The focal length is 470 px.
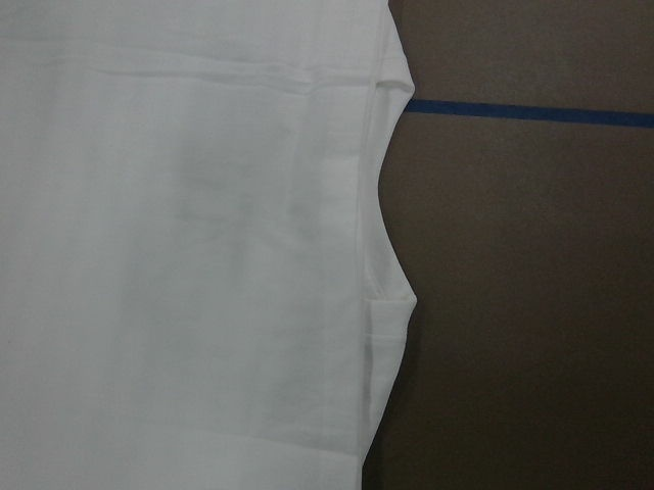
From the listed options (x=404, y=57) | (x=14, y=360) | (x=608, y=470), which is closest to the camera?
(x=608, y=470)

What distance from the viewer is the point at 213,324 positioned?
287 mm

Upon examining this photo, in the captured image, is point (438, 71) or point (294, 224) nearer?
point (294, 224)

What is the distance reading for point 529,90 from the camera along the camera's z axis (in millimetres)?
316

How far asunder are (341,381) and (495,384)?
0.09 m

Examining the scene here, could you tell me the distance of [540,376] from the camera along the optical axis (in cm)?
26.4

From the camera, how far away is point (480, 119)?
1.029 feet

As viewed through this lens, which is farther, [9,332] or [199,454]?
[9,332]

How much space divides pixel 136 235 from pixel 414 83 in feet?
0.70

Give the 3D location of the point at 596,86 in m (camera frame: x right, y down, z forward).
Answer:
(0.178, -0.105, 0.313)

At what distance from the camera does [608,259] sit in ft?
0.92

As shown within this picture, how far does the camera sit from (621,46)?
0.32 m

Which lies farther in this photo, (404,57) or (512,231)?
(404,57)

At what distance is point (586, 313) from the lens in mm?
271

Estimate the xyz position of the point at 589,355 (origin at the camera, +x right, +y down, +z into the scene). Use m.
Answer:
(0.146, 0.063, 0.265)

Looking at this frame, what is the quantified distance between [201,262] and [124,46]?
0.607 ft

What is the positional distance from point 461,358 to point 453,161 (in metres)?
0.12

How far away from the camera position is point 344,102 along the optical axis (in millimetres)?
321

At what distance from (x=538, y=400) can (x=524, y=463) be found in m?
0.03

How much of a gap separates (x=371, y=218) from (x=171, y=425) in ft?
0.56

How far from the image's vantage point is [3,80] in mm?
354

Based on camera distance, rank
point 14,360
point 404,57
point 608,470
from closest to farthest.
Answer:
point 608,470 < point 14,360 < point 404,57

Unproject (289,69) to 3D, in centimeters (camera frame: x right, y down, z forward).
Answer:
(-2.7, -12.3, 33.5)
